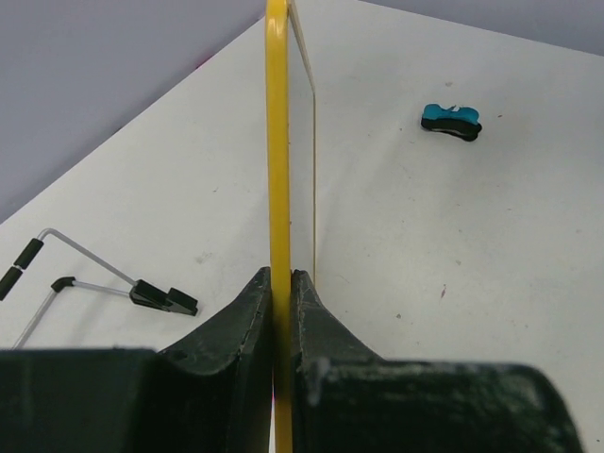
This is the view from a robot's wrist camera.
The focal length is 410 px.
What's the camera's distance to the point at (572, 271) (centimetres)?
42.8 centimetres.
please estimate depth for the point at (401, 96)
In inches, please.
24.3 inches.
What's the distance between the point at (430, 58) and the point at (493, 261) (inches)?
15.3 inches.
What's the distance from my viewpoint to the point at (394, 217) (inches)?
19.0 inches.
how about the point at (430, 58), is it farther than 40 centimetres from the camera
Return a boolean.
True
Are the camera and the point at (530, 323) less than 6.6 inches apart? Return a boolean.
False
